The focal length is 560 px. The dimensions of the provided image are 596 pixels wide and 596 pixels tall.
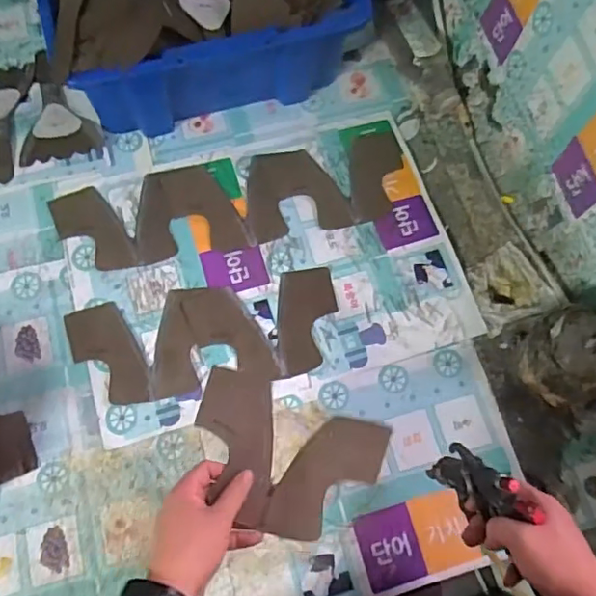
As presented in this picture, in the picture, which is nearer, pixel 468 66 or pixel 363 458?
pixel 363 458

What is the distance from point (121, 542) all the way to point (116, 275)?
33.9 centimetres

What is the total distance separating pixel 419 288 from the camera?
0.776m

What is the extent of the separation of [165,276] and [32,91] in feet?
1.285

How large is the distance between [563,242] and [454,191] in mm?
169

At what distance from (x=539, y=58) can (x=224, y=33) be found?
0.420 metres

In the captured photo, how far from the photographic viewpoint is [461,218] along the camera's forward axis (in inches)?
32.28

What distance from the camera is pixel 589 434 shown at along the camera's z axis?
72.0 centimetres

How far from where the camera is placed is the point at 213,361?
0.727 m

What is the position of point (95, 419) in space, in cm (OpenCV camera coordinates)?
(-25.2, 15.2, 69.4)

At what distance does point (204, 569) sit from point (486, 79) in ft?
2.508

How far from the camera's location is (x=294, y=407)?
0.715 metres

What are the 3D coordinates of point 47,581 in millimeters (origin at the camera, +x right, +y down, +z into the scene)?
(-284, 321, 632)

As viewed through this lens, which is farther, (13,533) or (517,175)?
(517,175)

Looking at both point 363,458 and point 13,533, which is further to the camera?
point 13,533

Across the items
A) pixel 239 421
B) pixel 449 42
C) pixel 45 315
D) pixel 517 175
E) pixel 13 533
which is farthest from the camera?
pixel 449 42

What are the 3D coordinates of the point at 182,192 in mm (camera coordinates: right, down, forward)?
(-168, -154, 813)

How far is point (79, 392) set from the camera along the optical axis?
2.320 ft

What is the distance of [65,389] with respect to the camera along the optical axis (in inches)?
27.88

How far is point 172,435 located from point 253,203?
0.342 m

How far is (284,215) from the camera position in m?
0.801

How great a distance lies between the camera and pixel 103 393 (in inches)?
27.74

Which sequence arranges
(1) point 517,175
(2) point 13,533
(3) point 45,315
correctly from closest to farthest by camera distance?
(2) point 13,533, (3) point 45,315, (1) point 517,175
